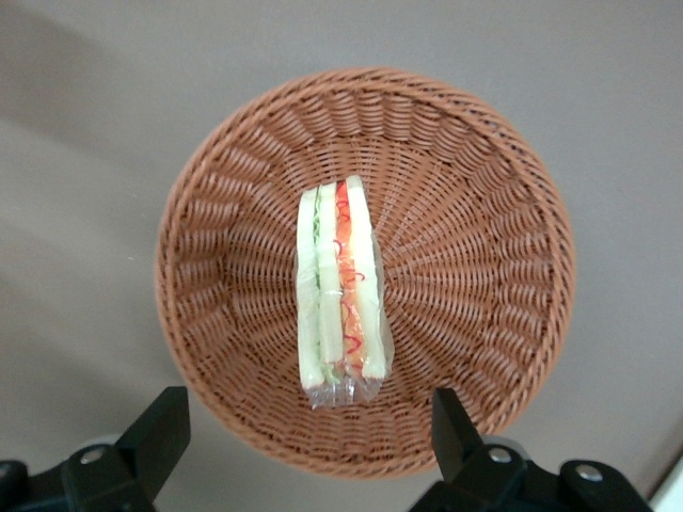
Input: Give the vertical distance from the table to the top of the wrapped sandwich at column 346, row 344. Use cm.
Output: 13.2 cm
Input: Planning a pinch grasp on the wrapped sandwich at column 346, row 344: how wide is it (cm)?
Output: 5.1 cm
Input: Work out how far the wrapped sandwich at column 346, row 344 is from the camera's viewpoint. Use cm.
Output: 22.6 cm
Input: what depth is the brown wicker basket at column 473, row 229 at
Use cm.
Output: 31.8 cm
